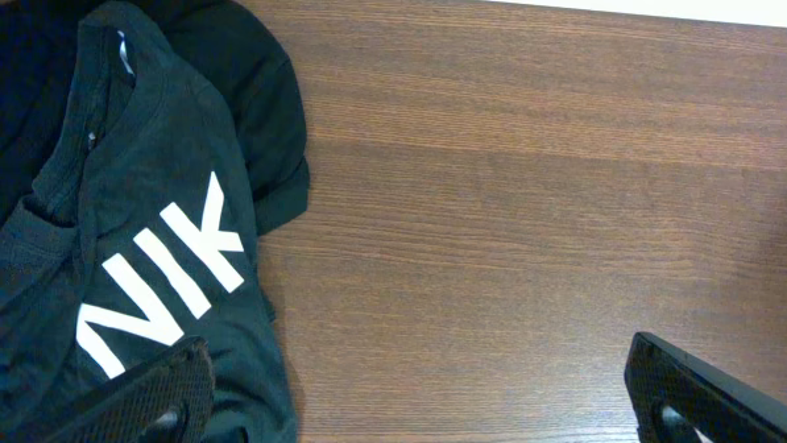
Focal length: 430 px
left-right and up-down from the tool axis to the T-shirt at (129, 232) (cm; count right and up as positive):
[-23, -9]
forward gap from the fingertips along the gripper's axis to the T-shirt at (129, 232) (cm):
22
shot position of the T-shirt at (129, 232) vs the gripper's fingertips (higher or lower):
higher
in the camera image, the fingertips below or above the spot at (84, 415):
above
